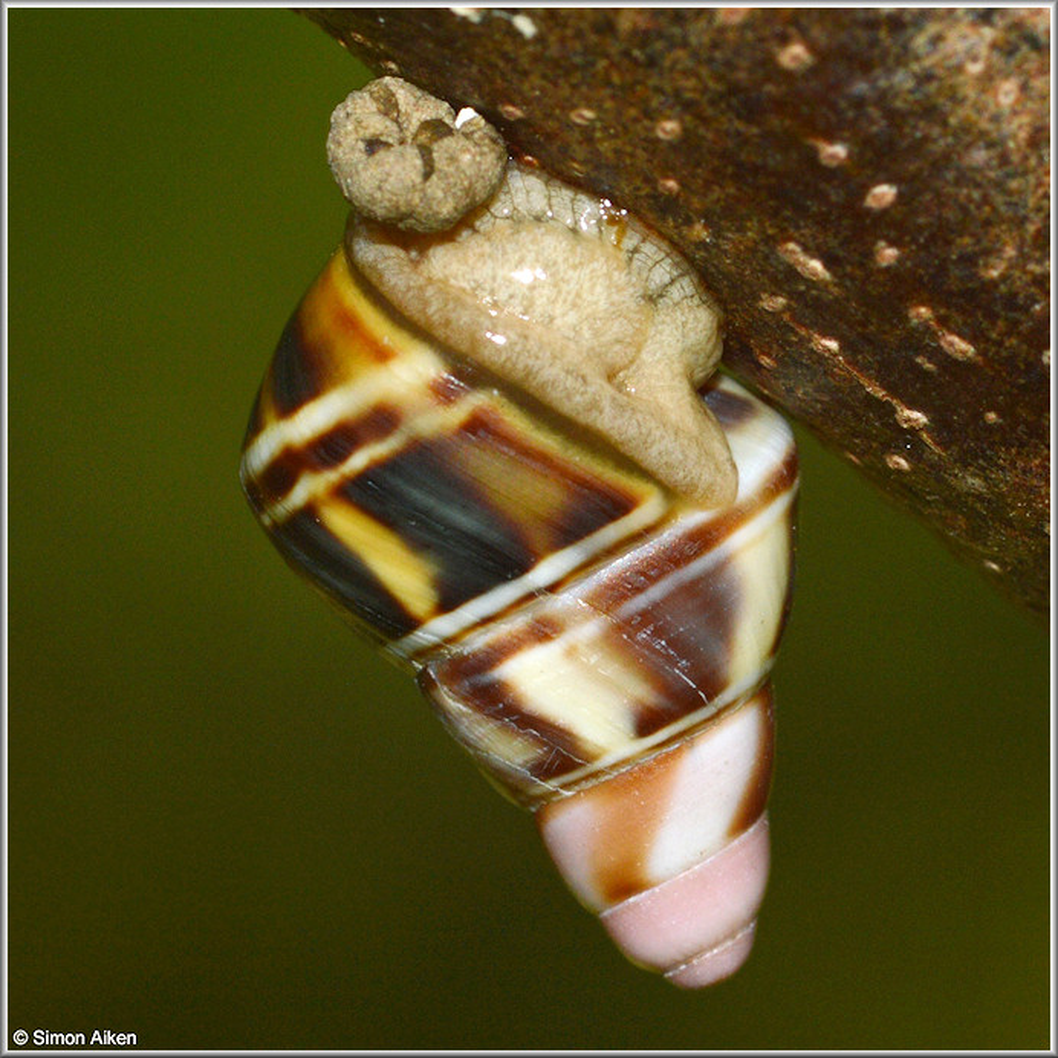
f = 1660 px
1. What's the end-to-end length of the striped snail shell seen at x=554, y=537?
1.9 in
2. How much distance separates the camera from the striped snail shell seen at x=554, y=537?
3.3 in
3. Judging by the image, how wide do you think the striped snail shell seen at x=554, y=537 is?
0.9 in
